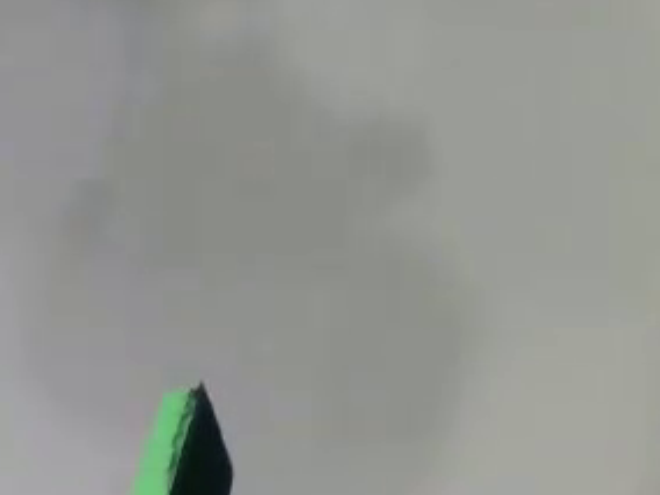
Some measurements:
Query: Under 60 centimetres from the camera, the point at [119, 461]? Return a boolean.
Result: True
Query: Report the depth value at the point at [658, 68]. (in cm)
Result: I'd say 41.3 centimetres.
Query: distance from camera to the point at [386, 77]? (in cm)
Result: 39.7 centimetres, roughly.
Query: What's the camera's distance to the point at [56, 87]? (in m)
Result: Maybe 0.380 metres.
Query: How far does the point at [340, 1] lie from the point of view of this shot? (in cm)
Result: It's about 38.5 centimetres away.
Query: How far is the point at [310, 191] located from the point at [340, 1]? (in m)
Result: Around 0.093 metres.
